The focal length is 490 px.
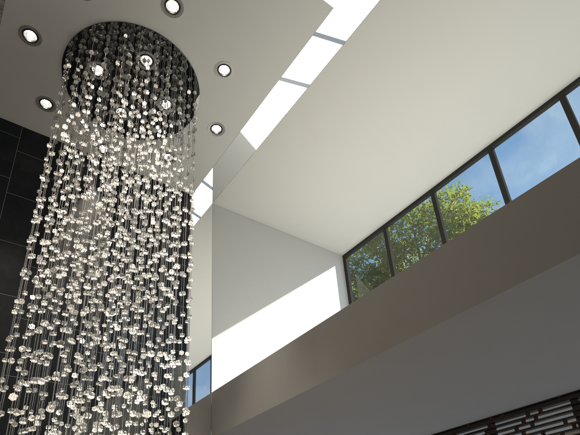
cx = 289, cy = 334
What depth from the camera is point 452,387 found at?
4114mm

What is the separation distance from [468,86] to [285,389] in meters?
3.74

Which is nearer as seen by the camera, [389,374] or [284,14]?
[389,374]

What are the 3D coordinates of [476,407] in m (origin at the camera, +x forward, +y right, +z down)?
(4.70, 1.80, 0.70)

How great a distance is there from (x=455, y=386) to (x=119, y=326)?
8.85 feet

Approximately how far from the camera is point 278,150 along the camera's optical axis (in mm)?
5721

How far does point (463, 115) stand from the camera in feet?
17.9

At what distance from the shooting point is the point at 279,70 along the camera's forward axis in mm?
4812

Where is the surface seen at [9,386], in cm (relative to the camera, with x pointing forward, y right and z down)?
(414, -238, 44)

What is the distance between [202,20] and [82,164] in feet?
5.59

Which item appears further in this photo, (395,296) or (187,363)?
(187,363)

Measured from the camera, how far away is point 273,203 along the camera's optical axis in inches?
257

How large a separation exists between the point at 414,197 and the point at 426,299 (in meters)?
3.94

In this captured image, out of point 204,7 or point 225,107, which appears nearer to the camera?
point 204,7

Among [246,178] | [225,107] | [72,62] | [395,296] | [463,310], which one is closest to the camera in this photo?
[463,310]

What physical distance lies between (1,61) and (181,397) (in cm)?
360

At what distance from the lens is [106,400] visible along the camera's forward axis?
15.0 ft

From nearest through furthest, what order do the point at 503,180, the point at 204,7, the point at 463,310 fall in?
the point at 463,310 → the point at 204,7 → the point at 503,180

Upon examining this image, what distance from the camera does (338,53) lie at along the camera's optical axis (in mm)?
4695

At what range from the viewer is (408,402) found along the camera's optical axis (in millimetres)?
4406

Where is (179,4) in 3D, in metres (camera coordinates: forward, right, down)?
(4.22, -0.95, -2.86)

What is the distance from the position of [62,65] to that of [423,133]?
3.84m

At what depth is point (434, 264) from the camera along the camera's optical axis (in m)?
3.13
